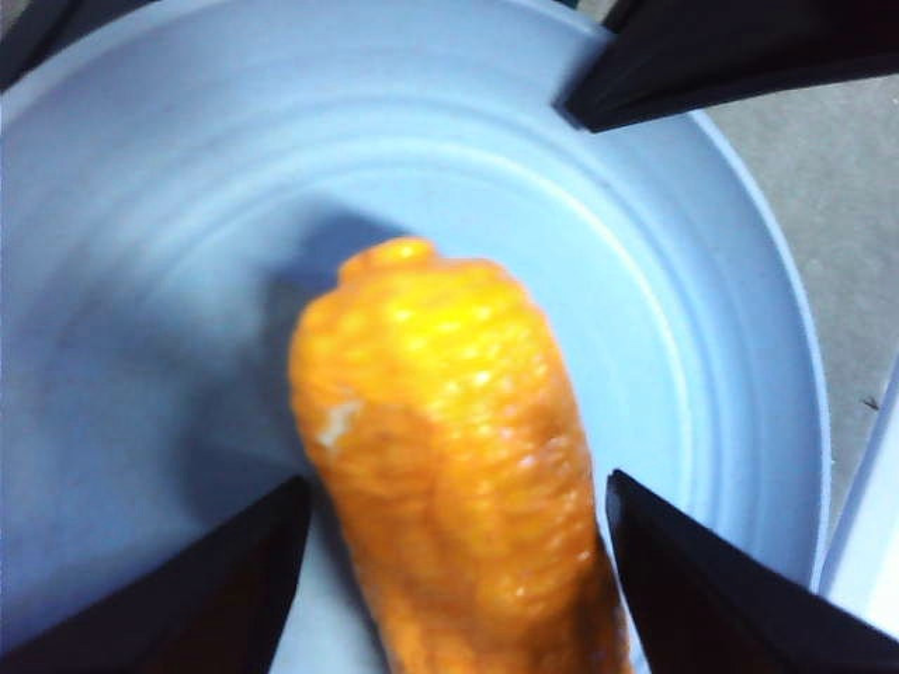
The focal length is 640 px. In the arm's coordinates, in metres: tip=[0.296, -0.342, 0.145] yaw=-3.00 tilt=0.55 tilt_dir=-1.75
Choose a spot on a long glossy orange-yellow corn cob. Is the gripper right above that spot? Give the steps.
Long glossy orange-yellow corn cob: pixel (436, 407)
Where the gripper would land: (465, 490)
Gap right in the picture ~ -0.009 m
Gap up in the picture ~ 0.014 m
Picture right, in the arm's axes = (cos(yaw), sin(yaw)) = (cos(-3.00), sin(-3.00)) = (-0.990, -0.141)
Picture up, in the arm's axes = (-sin(yaw), cos(yaw)) = (0.141, -0.990)
Move = gap right * picture right + gap up * picture up = -0.009 * (-0.990, -0.141) + 0.014 * (0.141, -0.990) = (0.011, -0.013) m
Goal = tip + move = (0.296, -0.342) + (0.011, -0.013) = (0.307, -0.355) m
Distance to move = sqrt(0.011**2 + (-0.013)**2) = 0.017 m
Lined up (within 0.02 m)? 0.017 < 0.02, so yes
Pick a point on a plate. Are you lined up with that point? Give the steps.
Plate: pixel (204, 153)
Where the gripper would land: (465, 490)
Gap right in the picture ~ -0.050 m
Gap up in the picture ~ 0.065 m
Picture right, in the arm's axes = (cos(yaw), sin(yaw)) = (cos(-3.00), sin(-3.00)) = (-0.990, -0.141)
Picture up, in the arm's axes = (-sin(yaw), cos(yaw)) = (0.141, -0.990)
Move = gap right * picture right + gap up * picture up = -0.050 * (-0.990, -0.141) + 0.065 * (0.141, -0.990) = (0.059, -0.057) m
Goal = tip + move = (0.296, -0.342) + (0.059, -0.057) = (0.355, -0.399) m
Distance to move = sqrt(0.059**2 + (-0.057)**2) = 0.082 m
Lined up (within 0.02 m)? 0.082 >= 0.02, so no
